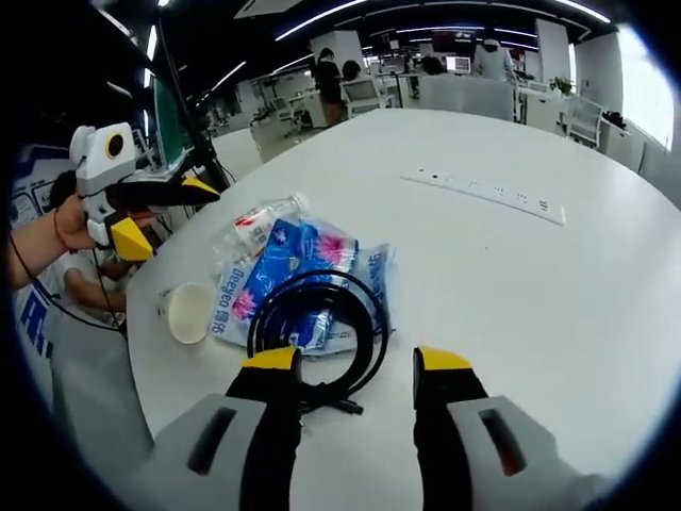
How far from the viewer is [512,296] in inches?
7.03

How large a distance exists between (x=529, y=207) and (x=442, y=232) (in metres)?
0.164

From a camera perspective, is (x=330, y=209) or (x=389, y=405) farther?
(x=330, y=209)

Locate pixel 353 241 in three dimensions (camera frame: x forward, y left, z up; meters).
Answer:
(0.249, -0.002, 0.008)

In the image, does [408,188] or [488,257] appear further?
[408,188]

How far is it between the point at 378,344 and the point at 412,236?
0.462 feet

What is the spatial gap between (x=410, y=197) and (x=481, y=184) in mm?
131

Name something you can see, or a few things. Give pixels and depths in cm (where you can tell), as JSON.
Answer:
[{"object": "white paper cup", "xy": [189, 311], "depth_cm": 20.6}, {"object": "long white power strip", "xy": [484, 192], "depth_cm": 30.3}, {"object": "packet", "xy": [267, 270], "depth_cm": 23.6}, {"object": "cable", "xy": [319, 319]}, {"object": "clear plastic bottle", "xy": [255, 226]}]

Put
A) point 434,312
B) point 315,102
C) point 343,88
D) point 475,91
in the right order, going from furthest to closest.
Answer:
point 315,102
point 343,88
point 475,91
point 434,312

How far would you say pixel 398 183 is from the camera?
0.364 meters

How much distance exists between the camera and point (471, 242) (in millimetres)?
241

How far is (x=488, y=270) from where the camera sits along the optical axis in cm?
20.7

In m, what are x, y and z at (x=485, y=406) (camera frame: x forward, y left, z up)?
(0.048, -0.042, -0.049)

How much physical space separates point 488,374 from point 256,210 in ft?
1.083

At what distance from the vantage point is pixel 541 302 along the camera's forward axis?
0.162 metres

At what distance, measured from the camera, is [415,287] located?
217 millimetres

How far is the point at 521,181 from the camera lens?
1.000 ft

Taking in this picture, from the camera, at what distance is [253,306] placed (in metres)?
0.214
